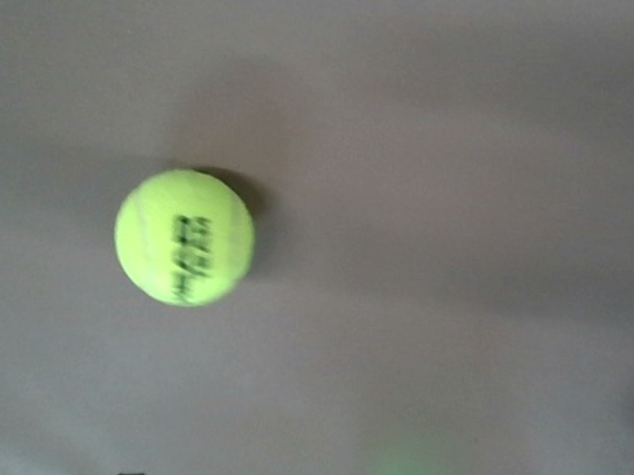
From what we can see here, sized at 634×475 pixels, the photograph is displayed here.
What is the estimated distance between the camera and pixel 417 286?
335 millimetres

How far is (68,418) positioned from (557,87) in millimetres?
386

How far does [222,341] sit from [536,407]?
0.686ft

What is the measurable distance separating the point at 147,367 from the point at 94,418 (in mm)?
73

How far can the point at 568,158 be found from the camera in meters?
0.283

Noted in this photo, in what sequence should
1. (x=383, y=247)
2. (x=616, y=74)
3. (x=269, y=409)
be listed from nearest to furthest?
(x=616, y=74)
(x=383, y=247)
(x=269, y=409)

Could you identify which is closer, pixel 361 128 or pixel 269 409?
pixel 361 128

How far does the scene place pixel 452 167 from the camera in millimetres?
293

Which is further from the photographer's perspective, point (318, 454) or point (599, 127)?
point (318, 454)

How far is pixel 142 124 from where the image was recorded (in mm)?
300

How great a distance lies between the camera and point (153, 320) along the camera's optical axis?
371mm

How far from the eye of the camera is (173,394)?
40.7 centimetres

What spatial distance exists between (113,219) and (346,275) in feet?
0.425

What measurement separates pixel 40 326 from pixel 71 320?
2.3 cm

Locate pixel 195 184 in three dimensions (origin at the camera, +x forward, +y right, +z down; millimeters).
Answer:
(288, -56, -25)

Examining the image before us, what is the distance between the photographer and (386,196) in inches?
12.08

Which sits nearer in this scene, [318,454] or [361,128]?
[361,128]

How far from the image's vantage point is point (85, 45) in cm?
28.4

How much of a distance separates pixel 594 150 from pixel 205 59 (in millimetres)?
187

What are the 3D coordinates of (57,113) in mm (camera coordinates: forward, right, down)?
(304, -125, -60)

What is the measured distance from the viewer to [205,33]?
0.272 m

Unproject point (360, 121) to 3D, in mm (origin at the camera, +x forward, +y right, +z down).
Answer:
(285, 21, -55)

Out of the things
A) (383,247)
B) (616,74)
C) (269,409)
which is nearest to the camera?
(616,74)
